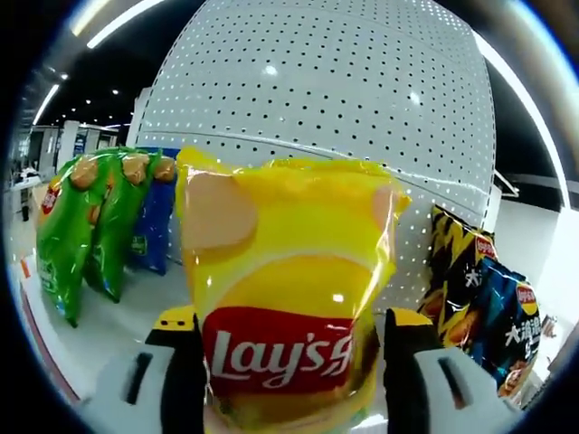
Is the point at [377, 188] farther from the camera than the point at [218, 85], or is it the other way around?
(1) the point at [218, 85]
(2) the point at [377, 188]
1
Tell me how far into the scene the point at [399, 224] sits, measured from the camera.
(1) 9.9 in
(2) 2.6 in
(3) 5.1 in
1
What's the depth to the blue bag near [154, 217]?
(1) 4.5 in
(2) 2.4 in
(3) 8.6 in
3
Need depth of the point at [251, 138] from the camera.
(1) 6.3 in
(2) 14.1 in
(3) 9.4 in
3
Does the point at [180, 248] fall at a range of less than 6 in from the camera?
(1) Yes
(2) No
2
